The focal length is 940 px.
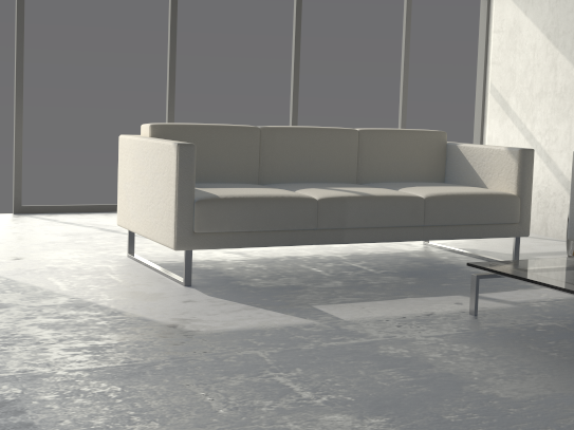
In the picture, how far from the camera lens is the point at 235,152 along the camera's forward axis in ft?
14.9

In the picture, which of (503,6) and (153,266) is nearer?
(153,266)

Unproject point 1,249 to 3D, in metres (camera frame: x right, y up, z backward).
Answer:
(-1.41, -0.17, -4.62)

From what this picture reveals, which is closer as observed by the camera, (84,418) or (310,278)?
(84,418)

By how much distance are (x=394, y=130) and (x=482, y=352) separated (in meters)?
2.15

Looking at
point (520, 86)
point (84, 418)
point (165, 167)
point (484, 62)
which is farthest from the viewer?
point (484, 62)

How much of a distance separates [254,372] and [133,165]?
1838 mm

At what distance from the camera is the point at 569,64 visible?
5702 mm

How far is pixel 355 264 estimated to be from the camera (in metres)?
4.58

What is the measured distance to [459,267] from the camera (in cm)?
460

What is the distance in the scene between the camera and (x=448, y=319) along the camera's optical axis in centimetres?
345

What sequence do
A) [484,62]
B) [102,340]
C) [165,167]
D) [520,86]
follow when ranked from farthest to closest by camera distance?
[484,62] → [520,86] → [165,167] → [102,340]

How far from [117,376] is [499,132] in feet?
14.0

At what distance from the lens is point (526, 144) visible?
19.9 ft

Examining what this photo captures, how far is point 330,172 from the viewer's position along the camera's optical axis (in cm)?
479

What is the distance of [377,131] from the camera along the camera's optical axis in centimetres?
490

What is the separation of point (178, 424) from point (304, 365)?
63 centimetres

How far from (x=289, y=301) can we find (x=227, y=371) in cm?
100

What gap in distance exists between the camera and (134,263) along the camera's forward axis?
438cm

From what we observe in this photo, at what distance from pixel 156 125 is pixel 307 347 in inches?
68.5

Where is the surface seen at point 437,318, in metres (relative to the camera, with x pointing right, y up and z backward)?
(0.55, -0.38, -3.46)

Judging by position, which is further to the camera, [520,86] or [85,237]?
[520,86]

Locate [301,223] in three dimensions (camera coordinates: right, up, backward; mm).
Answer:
(64, -36, -4061)
